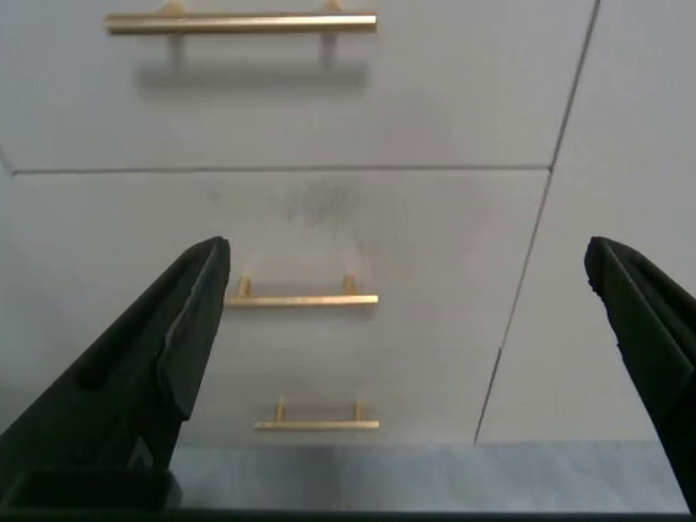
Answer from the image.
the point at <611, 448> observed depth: 71.7 cm
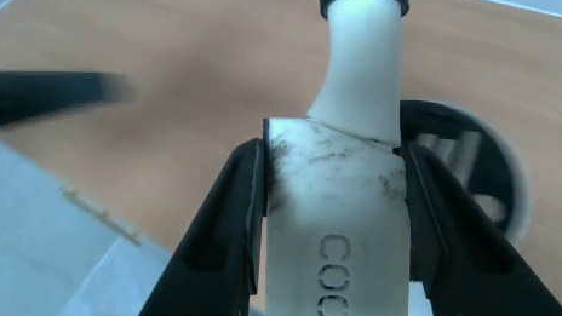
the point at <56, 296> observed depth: 128.8 cm
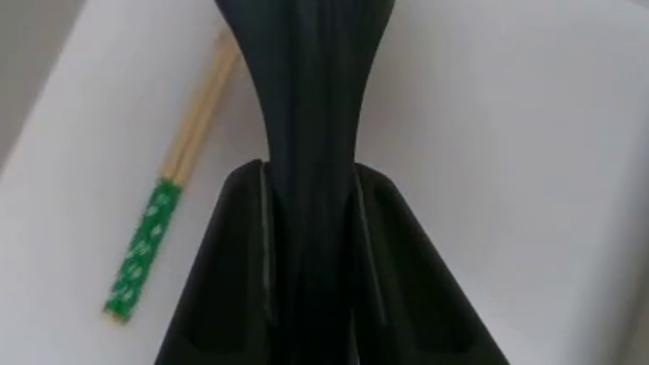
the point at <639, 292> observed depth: 30.6 cm
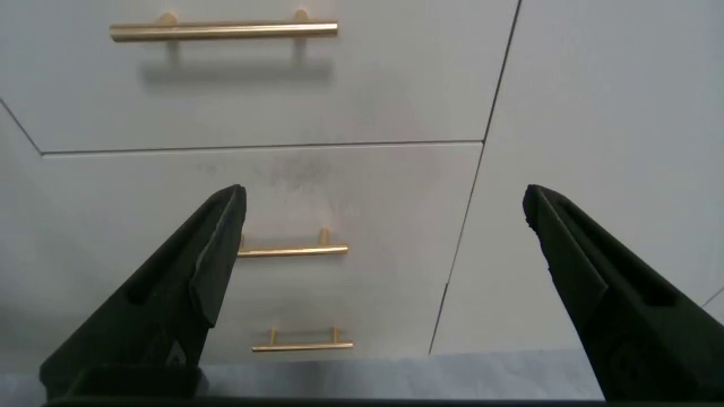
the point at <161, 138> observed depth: 32.6 cm
